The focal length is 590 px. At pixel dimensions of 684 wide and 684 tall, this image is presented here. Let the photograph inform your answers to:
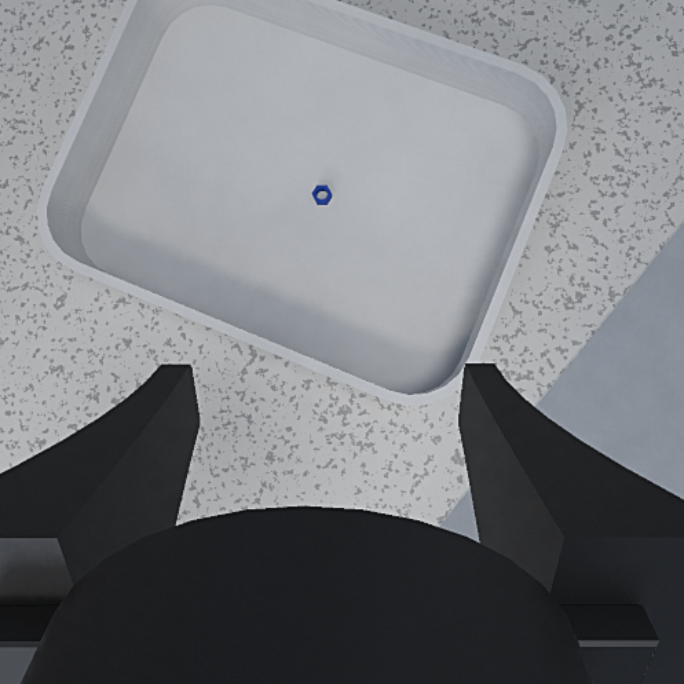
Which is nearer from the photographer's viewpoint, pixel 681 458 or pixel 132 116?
pixel 132 116

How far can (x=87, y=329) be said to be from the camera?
1.449ft

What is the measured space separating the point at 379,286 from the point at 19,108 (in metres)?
0.314

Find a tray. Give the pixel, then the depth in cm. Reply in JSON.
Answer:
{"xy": [249, 150], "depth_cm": 43.9}

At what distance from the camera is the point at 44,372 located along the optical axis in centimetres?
44.2

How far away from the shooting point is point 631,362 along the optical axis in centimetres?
122.6

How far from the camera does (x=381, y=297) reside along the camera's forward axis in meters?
0.423

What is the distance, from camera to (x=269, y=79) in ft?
1.452

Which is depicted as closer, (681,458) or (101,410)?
(101,410)

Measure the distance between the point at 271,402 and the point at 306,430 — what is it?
0.032 metres

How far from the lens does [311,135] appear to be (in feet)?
1.432

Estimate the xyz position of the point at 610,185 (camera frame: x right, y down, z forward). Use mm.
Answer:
(192, -112, 419)

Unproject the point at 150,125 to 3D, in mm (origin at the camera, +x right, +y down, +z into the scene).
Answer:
(-145, -164, 447)

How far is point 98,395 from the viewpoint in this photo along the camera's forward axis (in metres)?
0.437

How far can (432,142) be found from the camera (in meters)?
0.429

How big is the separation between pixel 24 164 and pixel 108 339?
15.4cm

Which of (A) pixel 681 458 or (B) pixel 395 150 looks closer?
(B) pixel 395 150

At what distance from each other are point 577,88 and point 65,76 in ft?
1.276

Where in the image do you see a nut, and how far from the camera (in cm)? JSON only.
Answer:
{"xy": [322, 189], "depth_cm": 42.8}
